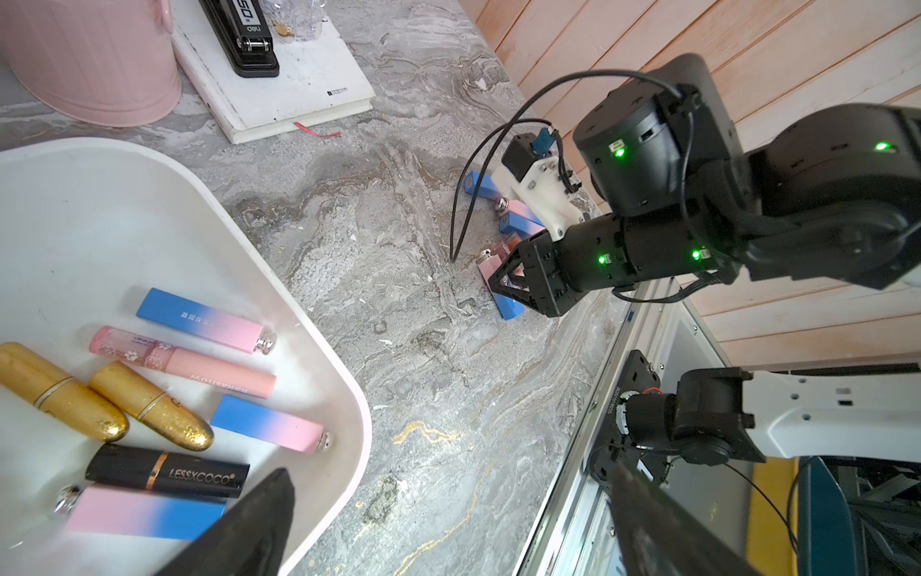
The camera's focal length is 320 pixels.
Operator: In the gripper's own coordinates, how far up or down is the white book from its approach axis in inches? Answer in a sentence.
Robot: The TCP, moving up or down in the tool frame to center on the white book, needs to go 4.5 in up.
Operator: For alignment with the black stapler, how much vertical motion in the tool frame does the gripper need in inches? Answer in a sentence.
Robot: In the wrist camera image, the vertical offset of the black stapler from the gripper's pointing line is 6.0 in up.
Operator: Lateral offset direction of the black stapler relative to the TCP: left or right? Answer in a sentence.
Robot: The side of the gripper that the black stapler is on is the left.
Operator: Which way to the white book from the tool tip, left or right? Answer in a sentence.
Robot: Horizontally, the white book is offset from the gripper to the left.
